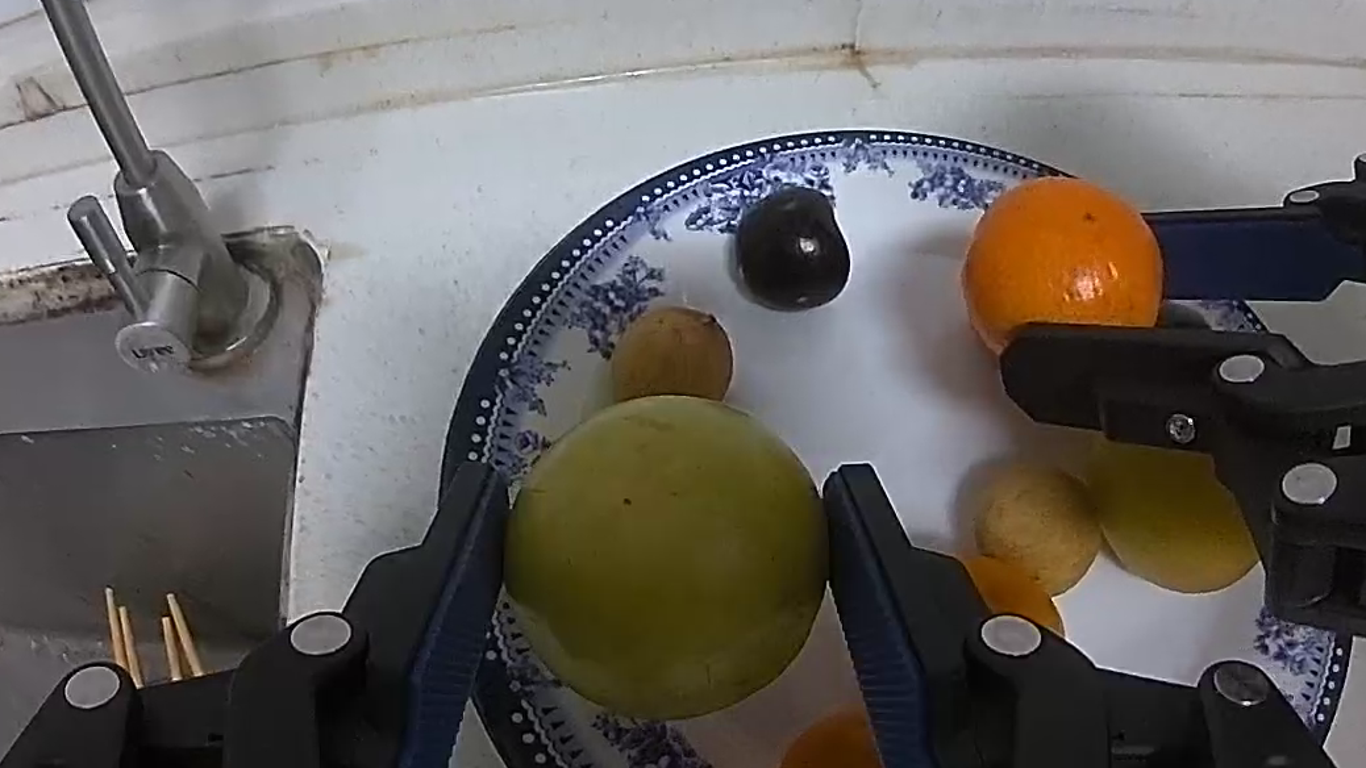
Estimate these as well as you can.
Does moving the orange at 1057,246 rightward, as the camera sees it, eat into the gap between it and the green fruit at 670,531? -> no
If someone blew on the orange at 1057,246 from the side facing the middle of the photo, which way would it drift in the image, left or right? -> right
